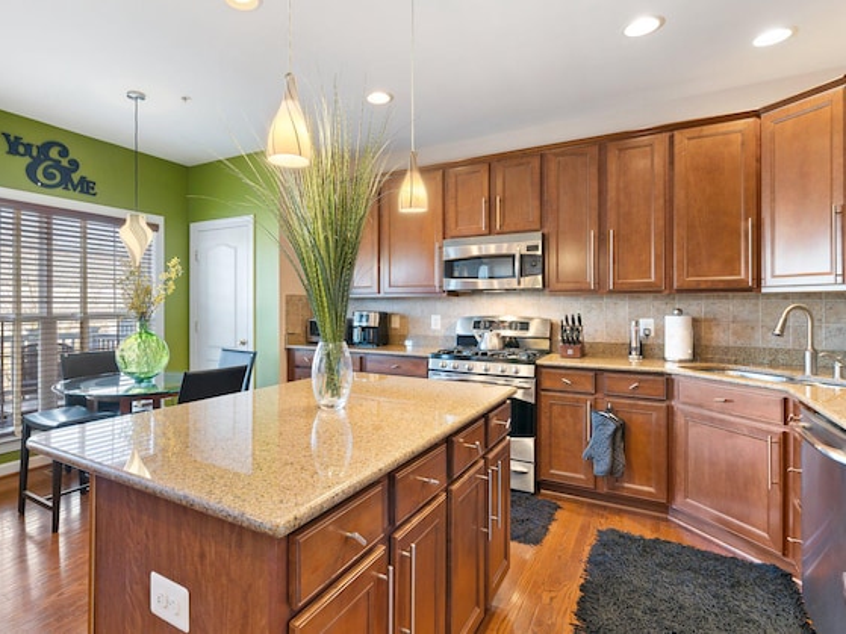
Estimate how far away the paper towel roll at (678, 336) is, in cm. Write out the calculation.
Edge pixels: (677, 311), (677, 362)
Actual size ~ 32.8 cm
Apparent size = 362 - 311 = 51 px
Focal length ~ 480 px
Distance = focal length * actual size / apparent size = 480 * 32.8 / 51 = 308.7 cm
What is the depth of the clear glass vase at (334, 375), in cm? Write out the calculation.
Edge pixels: (332, 343), (331, 409)
Actual size ~ 22.7 cm
Apparent size = sqrt((332 - 331)**2 + (409 - 343)**2) = 66 px
Distance = focal length * actual size / apparent size = 480 * 22.7 / 66 = 165.1 cm
